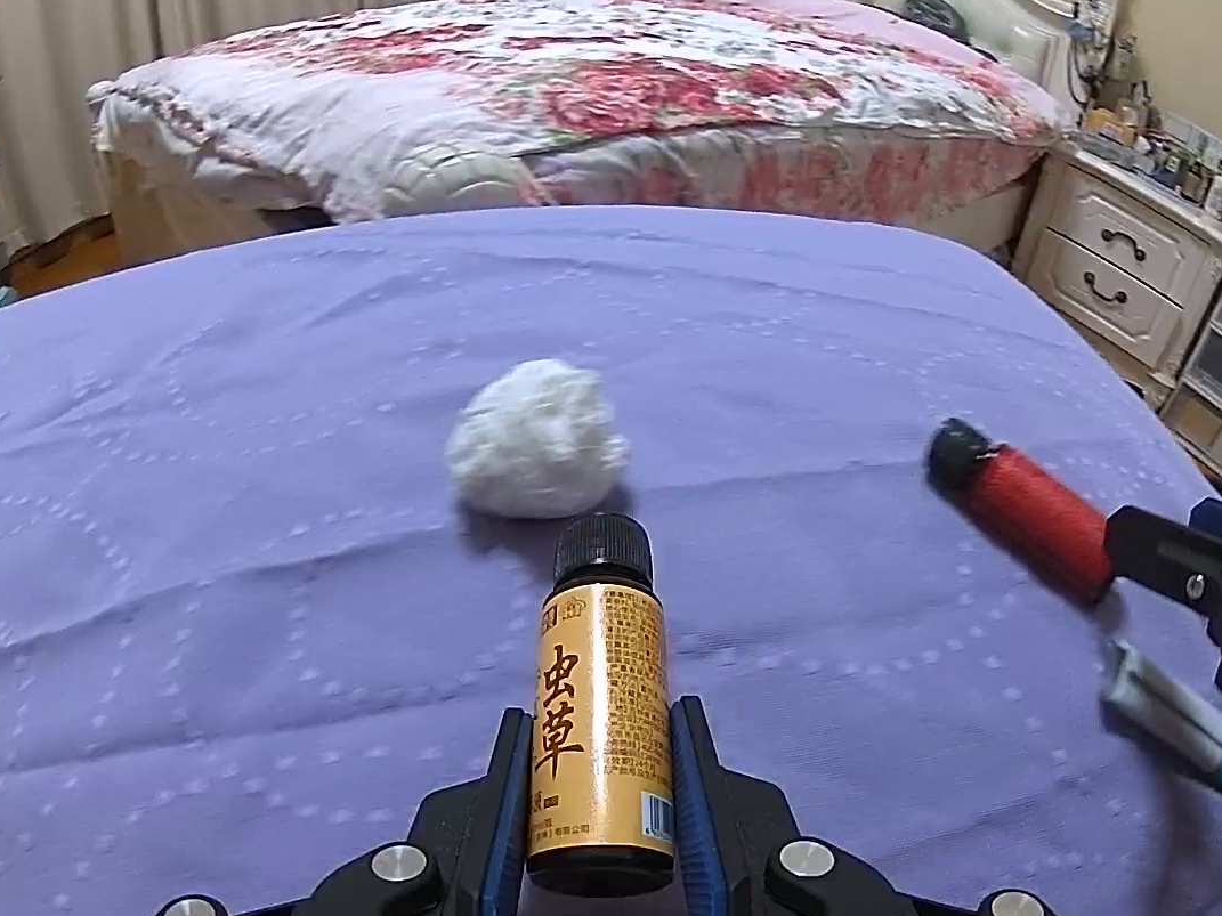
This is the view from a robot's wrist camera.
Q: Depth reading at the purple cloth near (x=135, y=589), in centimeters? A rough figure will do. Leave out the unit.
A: 16
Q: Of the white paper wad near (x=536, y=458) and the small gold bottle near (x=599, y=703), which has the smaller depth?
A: small gold bottle
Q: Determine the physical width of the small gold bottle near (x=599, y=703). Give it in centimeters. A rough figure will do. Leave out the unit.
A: 2
